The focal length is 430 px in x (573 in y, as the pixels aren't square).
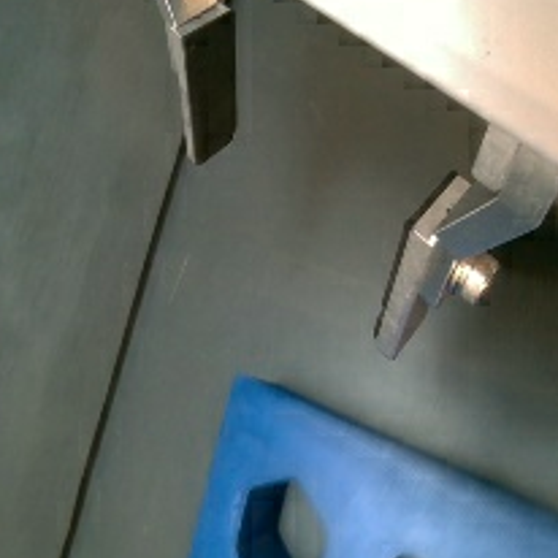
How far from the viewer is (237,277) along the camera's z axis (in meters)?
0.28

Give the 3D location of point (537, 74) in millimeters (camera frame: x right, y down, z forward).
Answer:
(38, -22, 64)

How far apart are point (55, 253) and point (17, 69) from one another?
88 mm

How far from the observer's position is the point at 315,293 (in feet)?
0.82

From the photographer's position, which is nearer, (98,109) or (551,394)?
(551,394)

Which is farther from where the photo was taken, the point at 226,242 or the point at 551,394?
the point at 226,242

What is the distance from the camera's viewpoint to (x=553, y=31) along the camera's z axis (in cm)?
6.1

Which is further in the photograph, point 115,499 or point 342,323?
point 115,499

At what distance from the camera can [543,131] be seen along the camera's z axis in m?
0.07

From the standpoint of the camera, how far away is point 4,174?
0.26 meters

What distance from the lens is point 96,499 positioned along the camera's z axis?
28.7 cm

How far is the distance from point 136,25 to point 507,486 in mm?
302

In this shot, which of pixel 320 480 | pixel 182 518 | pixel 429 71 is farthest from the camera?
pixel 182 518

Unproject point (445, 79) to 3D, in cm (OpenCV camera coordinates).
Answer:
(2.8, -2.5, 7.3)

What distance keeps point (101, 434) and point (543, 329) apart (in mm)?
276

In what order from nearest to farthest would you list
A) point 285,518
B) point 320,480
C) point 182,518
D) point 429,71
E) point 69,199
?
point 429,71
point 320,480
point 285,518
point 182,518
point 69,199

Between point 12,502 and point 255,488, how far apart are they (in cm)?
18.8

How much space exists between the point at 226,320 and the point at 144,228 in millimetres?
81

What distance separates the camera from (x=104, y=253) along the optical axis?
28.9 cm

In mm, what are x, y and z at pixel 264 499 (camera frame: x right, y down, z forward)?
(-7, 82, 206)

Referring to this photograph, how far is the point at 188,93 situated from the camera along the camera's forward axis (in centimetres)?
15.7

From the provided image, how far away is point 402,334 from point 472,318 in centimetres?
10.9

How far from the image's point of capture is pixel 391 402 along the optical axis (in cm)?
22.3
